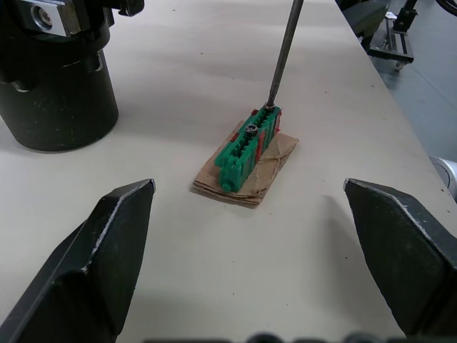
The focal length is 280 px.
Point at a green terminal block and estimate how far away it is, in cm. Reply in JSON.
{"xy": [237, 160], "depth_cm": 10.1}
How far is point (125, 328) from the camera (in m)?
0.07
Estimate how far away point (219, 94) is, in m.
0.15
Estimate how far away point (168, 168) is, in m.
0.12
